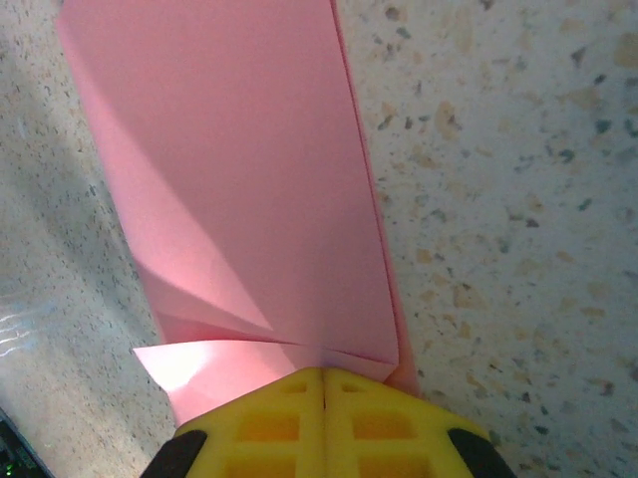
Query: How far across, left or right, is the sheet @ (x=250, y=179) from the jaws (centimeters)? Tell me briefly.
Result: That's 1.8 cm to the left.
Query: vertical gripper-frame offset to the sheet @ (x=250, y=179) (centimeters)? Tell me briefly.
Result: Just 4.5 cm up.
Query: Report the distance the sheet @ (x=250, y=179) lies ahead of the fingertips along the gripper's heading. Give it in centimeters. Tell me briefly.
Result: 2.1 cm.
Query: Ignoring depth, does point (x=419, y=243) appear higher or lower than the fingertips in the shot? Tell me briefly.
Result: Point (x=419, y=243) is higher in the shot.
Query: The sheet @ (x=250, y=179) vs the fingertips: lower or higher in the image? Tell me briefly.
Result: The sheet @ (x=250, y=179) is higher in the image.
